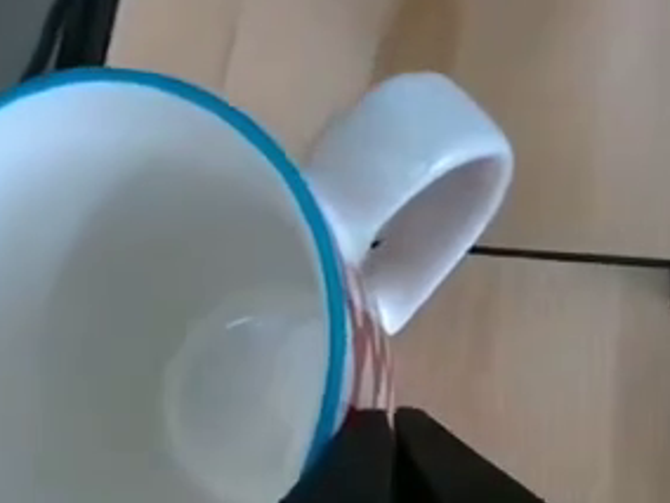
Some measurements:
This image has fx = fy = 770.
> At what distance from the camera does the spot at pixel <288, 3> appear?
11.3in
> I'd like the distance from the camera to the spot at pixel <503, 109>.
10.2in
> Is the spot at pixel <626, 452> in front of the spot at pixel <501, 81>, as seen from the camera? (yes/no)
yes
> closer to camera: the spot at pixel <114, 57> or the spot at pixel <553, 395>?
the spot at pixel <553, 395>
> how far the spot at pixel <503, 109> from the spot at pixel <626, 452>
4.5in
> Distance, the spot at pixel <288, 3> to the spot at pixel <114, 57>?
2.8in
